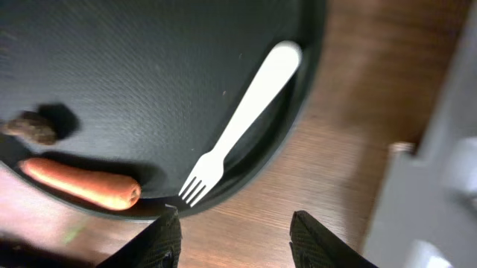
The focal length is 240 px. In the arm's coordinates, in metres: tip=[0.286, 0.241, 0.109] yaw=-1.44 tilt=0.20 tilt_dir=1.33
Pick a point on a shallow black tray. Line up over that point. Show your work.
Shallow black tray: at (133, 70)
Going straight down, the gripper lands at: (262, 128)
Error right in the picture ≈ -0.109 m
Error up in the picture ≈ 0.045 m
Picture right, in the arm's axes = (cos(yaw), sin(yaw)) = (cos(-1.44), sin(-1.44)) = (0.130, -0.991)
Picture up, in the arm's axes = (-sin(yaw), cos(yaw)) = (0.991, 0.130)
Move = error right × picture right + error up × picture up = -0.109 × (0.130, -0.991) + 0.045 × (0.991, 0.130) = (0.030, 0.114) m
Goal = tip + move = (0.286, 0.241) + (0.030, 0.114) = (0.316, 0.355) m
Length of the move = √(0.030² + 0.114²) = 0.118 m
Lined up to begin with (within 0.02 m)? 0.118 ≥ 0.02, so no
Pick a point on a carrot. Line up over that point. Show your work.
Carrot: at (109, 190)
Going straight down, the gripper lands at: (262, 128)
Error right in the picture ≈ -0.131 m
Error up in the picture ≈ -0.057 m
Picture right, in the arm's axes = (cos(yaw), sin(yaw)) = (cos(-1.44), sin(-1.44)) = (0.130, -0.991)
Picture up, in the arm's axes = (-sin(yaw), cos(yaw)) = (0.991, 0.130)
Move = error right × picture right + error up × picture up = -0.131 × (0.130, -0.991) + (-0.057) × (0.991, 0.130) = (-0.074, 0.122) m
Goal = tip + move = (0.286, 0.241) + (-0.074, 0.122) = (0.212, 0.363) m
Length of the move = √((-0.074)² + 0.122²) = 0.143 m
Lined up to begin with (within 0.02 m)? 0.143 ≥ 0.02, so no
